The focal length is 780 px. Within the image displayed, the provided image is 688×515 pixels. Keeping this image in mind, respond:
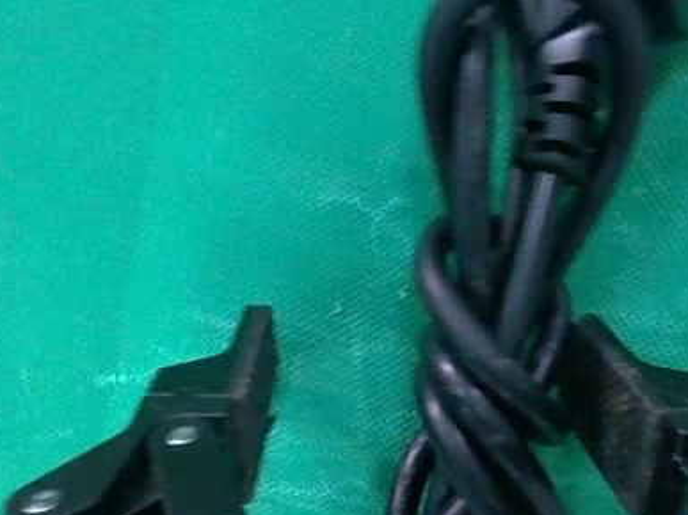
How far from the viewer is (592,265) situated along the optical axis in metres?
0.165

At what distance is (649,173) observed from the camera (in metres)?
0.162

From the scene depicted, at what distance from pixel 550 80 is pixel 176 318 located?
0.089m

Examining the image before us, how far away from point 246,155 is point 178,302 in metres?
0.034

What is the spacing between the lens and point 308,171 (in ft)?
0.526

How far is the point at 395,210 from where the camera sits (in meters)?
0.160

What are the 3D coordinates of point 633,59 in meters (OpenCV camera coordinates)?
(0.047, -0.032, 0.127)

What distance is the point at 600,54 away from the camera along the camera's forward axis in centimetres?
13.0

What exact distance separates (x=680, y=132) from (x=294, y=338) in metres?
0.091

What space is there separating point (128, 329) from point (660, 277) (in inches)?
4.49

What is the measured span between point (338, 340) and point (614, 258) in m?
0.061

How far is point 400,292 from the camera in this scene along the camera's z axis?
16.3 cm

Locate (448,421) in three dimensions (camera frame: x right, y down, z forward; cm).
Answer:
(1.9, 3.1, 14.1)

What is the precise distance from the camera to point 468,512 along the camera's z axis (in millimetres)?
141

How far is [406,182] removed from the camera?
15.9 cm

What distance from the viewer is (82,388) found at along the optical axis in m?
0.170

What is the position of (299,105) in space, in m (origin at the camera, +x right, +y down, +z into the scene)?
(-0.009, -0.030, 0.159)
